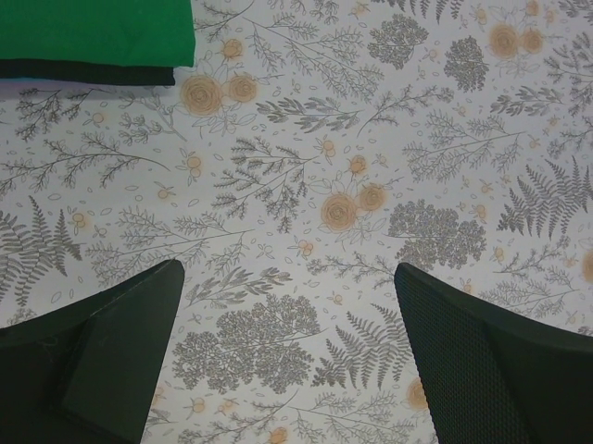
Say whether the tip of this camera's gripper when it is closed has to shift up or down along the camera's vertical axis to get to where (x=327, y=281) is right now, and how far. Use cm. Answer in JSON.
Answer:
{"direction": "down", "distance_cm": 4.2}

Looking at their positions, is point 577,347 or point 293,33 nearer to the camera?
point 577,347

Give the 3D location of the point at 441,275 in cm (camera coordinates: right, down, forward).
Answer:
(17.7, 5.8, 42.1)

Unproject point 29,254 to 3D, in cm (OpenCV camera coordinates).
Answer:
(-23.5, 2.7, 32.4)

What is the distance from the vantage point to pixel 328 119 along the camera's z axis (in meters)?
0.381

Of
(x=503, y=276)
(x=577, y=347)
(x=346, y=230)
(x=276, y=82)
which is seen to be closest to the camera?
(x=577, y=347)

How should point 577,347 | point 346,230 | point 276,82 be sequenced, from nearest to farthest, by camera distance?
point 577,347 < point 276,82 < point 346,230

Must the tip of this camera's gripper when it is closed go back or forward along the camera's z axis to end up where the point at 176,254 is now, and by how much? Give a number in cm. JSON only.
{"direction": "forward", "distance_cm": 20.4}

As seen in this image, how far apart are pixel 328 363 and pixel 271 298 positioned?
0.323 ft

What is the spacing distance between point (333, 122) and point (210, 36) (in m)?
0.147

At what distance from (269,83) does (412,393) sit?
1.251ft

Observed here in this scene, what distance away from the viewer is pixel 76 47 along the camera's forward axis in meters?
0.261

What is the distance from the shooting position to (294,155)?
1.230 feet

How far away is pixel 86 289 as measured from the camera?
1.104 feet

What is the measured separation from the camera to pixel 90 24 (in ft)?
0.855

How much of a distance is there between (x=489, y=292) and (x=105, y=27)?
0.475 meters

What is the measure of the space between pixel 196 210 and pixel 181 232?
26 millimetres

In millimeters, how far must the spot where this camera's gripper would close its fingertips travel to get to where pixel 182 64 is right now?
229

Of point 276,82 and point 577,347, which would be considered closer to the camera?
point 577,347

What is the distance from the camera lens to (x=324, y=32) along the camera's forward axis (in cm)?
37.6

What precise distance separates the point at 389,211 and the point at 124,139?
280mm

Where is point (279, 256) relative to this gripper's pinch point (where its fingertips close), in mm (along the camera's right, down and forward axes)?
(-9, 14, 227)

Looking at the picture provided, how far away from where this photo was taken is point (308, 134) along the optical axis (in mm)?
377

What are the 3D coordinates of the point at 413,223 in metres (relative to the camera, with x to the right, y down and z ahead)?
(0.141, -0.002, 0.410)

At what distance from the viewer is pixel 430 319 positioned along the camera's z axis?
11.2 cm

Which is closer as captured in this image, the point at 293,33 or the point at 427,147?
the point at 293,33

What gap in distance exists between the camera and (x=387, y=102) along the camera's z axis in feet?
1.297
